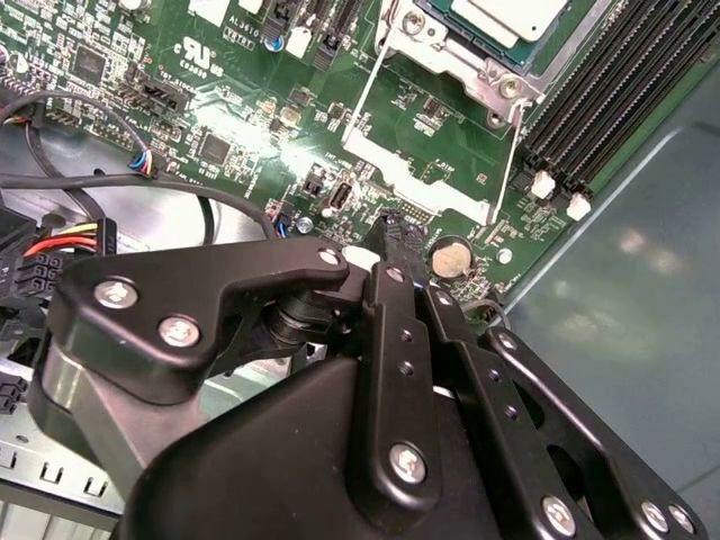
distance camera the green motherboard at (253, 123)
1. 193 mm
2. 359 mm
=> 1.
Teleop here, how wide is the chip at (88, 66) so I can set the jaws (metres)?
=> 0.012 m
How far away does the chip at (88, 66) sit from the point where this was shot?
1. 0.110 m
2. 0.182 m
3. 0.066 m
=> 2.
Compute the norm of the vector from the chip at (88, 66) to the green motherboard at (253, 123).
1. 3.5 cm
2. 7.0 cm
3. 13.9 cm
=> 2.
